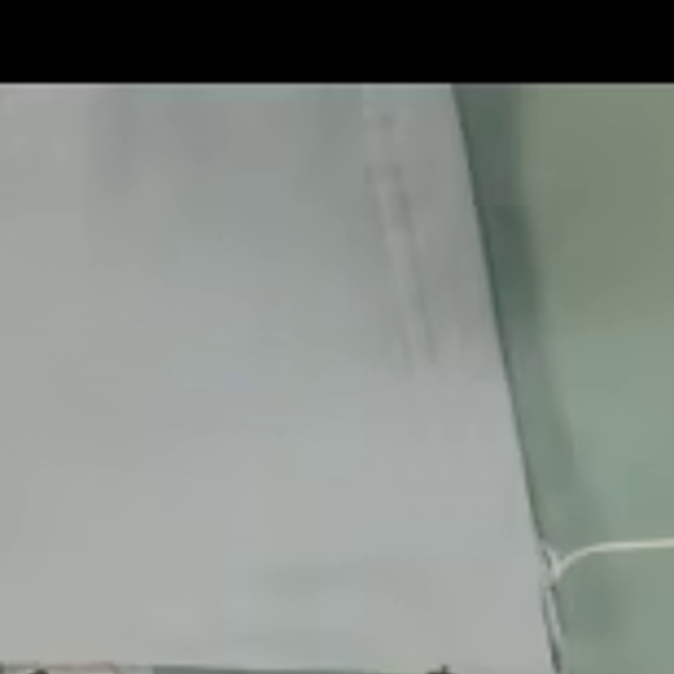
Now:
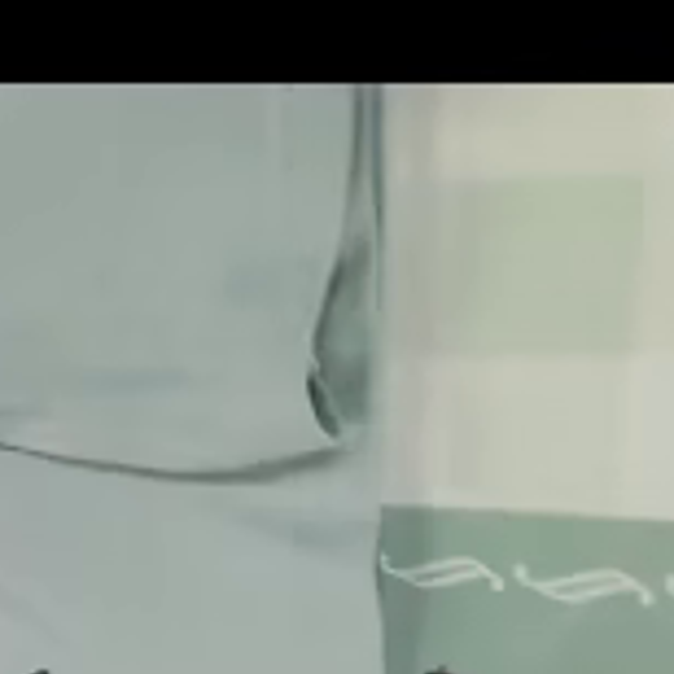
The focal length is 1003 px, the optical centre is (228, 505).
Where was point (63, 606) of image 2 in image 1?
[172, 275]
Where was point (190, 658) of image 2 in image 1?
[325, 295]
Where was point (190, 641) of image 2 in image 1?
[321, 267]
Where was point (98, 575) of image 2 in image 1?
[204, 210]
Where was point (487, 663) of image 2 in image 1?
out of view
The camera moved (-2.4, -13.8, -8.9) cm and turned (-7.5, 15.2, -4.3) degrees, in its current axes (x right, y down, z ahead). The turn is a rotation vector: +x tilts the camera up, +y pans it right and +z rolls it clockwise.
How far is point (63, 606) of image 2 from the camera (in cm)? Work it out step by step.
In image 1: (172, 275)
Lens distortion: small
Corrected for the turn = (172, 275) rotated by (7.5, -15.2, 4.3) degrees = (-89, 101)
Shift in y = 101 - 606 = -505 px
Pixels from centre = 101 - 505 = -404 px
Depth = (focal length * move down - pixels from centre * move ahead) / shift = (1003 * (-13.8) - (-404) * (-8.9)) / (-505) = (-13841.4 - 3595.6) / (-505) = -17437 / (-505) = 34.5 cm
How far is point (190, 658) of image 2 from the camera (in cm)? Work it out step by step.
In image 1: (325, 295)
Lens distortion: small
Corrected for the turn = (325, 295) rotated by (7.5, -15.2, 4.3) degrees = (77, 149)
Shift in y = 149 - 658 = -509 px
Pixels from centre = 149 - 505 = -356 px
Depth = (focal length * move down - pixels from centre * move ahead) / shift = (1003 * (-13.8) - (-356) * (-8.9)) / (-509) = (-13841.4 - 3168.4) / (-509) = -17009.8 / (-509) = 33.4 cm
